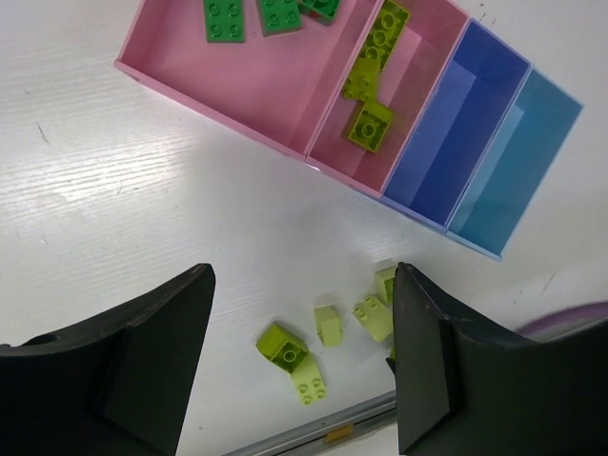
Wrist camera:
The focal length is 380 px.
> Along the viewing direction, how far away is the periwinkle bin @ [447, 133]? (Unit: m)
About 0.396 m from the camera.
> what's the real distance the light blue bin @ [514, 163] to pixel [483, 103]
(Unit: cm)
I get 8.0 cm.
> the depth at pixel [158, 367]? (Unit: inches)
Approximately 4.0 in.
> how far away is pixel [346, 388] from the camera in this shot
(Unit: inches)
Pixel [346, 388] sits about 17.5 in away.
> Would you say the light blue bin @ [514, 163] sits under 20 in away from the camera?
yes
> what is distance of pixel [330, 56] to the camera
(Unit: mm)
350 mm from the camera.
